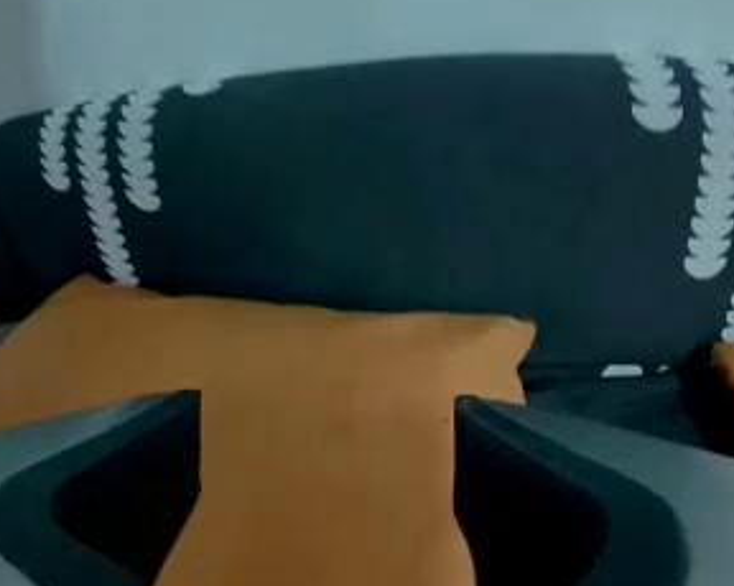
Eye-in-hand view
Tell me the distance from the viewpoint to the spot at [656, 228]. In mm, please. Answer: Maybe 279 millimetres.
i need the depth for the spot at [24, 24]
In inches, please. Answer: Somewhere near 10.9 inches.
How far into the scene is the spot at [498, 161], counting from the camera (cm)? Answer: The depth is 27.7 centimetres.
